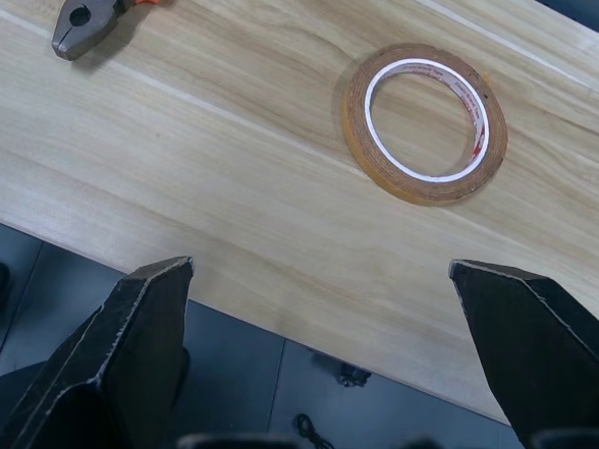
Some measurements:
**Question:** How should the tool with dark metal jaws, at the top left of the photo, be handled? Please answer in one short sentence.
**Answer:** It should be picked up by its handles, keeping clear of the metal jaws.

**Question:** In this picture, how far from the camera is point (x=329, y=313)? A rough figure will do.
**Answer:** Depth: 21cm.

**Question:** What depth would a depth sensor at the camera report for point (x=128, y=91)? A rough figure will do.
**Answer:** I'd estimate 21cm.

**Question:** What's the depth of the tape located at (x=422, y=122) in this frame? A rough figure will do.
**Answer:** That's 26cm.

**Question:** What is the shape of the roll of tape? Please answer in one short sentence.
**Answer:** It is ring-shaped, with a wide circular opening in the middle.

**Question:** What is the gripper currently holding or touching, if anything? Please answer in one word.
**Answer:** Nothing.

**Question:** I'd like to know the distance between point (x=134, y=64) and point (x=329, y=313). A rough figure will do.
**Answer:** Somewhere around 17cm.

